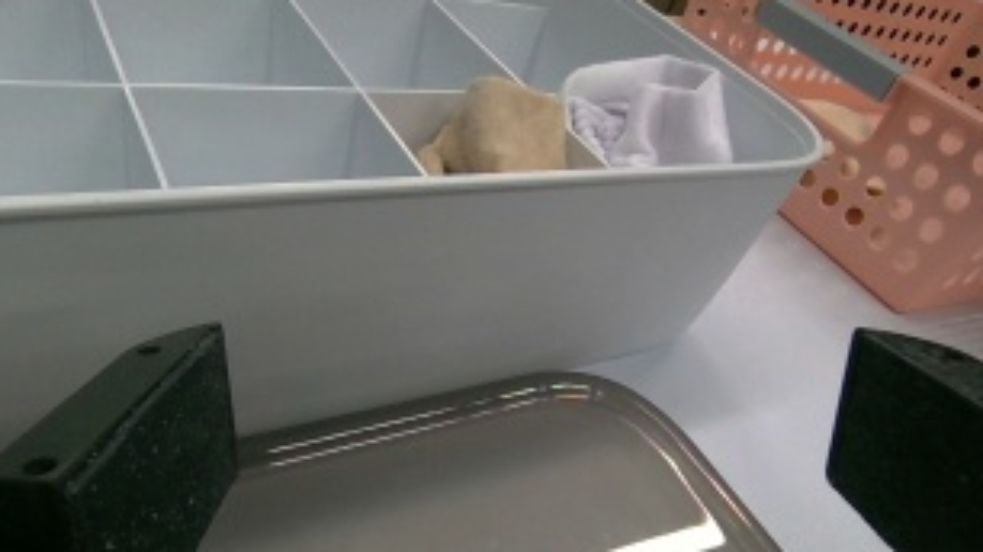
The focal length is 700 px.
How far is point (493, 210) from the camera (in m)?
0.143
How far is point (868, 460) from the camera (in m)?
0.091
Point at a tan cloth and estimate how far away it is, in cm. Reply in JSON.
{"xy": [502, 136], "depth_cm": 20.1}
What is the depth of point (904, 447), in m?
0.084
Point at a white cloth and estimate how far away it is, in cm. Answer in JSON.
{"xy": [644, 101], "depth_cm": 22.4}
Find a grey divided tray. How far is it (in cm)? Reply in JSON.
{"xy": [101, 146], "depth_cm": 17.3}
